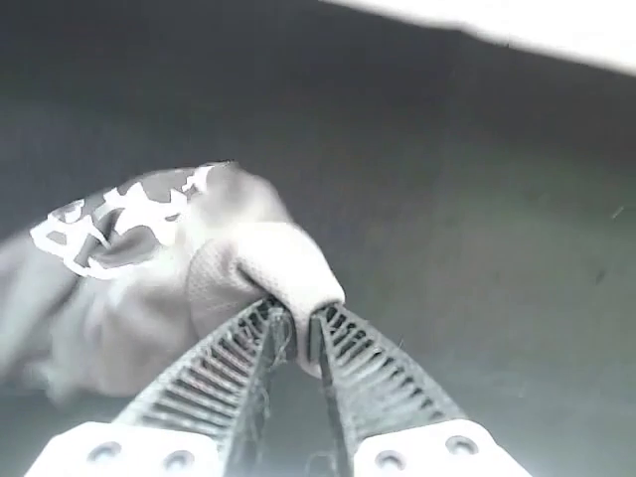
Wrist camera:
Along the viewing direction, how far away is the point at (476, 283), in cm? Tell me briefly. The estimated depth of the point at (476, 283) from the camera is 37.1 cm.
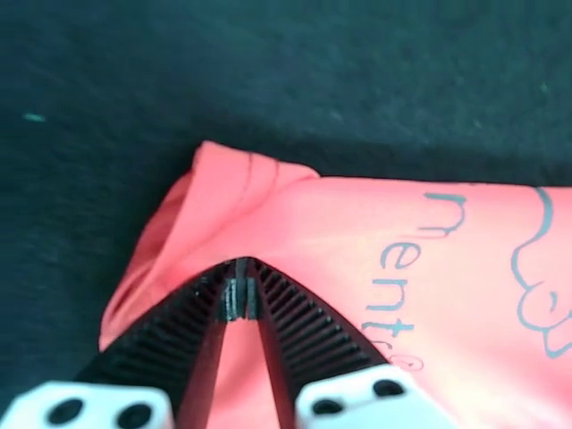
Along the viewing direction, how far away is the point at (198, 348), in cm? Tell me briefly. The estimated depth of the point at (198, 348) from the camera is 9.1 cm.
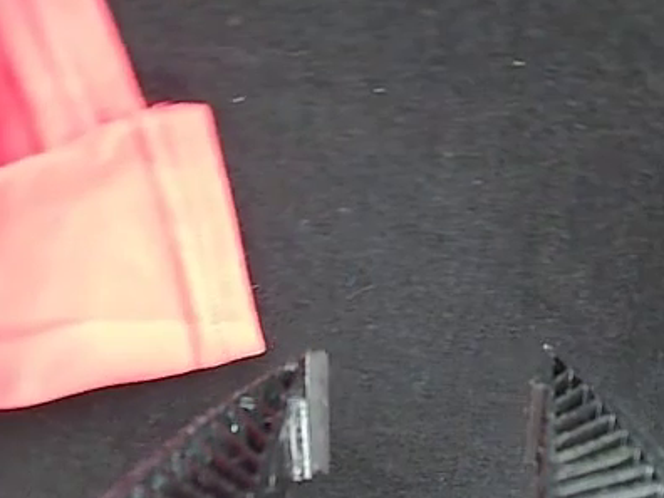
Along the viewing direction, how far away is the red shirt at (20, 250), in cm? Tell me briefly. The estimated depth of the red shirt at (20, 250) from the camera is 19.4 cm.
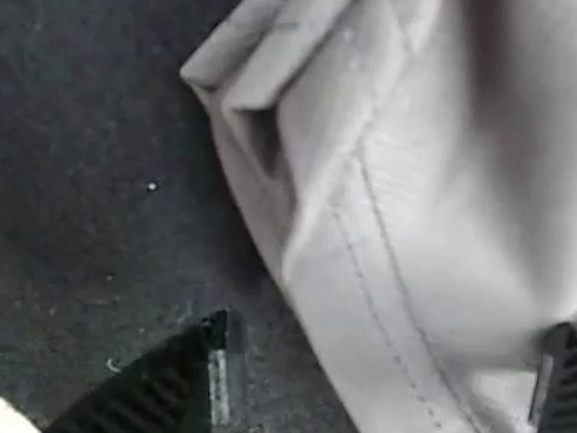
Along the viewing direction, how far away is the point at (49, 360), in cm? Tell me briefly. The estimated depth of the point at (49, 360) from the camera is 17.1 cm.
